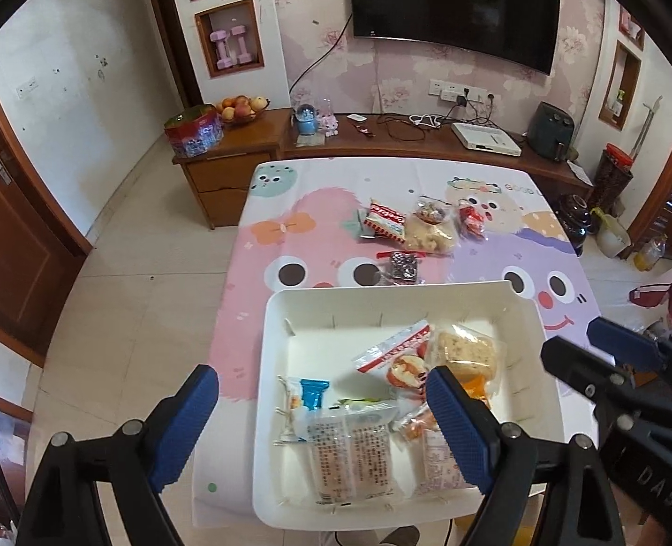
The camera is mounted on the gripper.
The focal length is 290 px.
The Euclidean distance from the red-and-white cracker pack at (384, 220) to the pale puffed snack bag at (431, 237) measures 7.8 cm.
The Euclidean distance from the white tray at (414, 298) to the cartoon cloth at (311, 237) measures 21.5 cm.
The Euclidean distance from the surface at (109, 170) to the red packet at (473, 220) measures 237.5 cm.
The Euclidean distance from the fruit bowl at (241, 108) to the wooden cabinet at (231, 162) measures 26.6 cm.
The Euclidean distance from the surface at (252, 170) to the dark packet at (403, 267) measures 96.9 cm.
The Euclidean distance from the surface at (348, 201) to the surface at (268, 429) measures 40.2 cm.
In camera coordinates, the wooden cabinet at (231, 162) has a depth of 109.9 cm.
Comparing the red packet at (473, 220) and the white tray at (414, 298), the more distant object is the red packet.
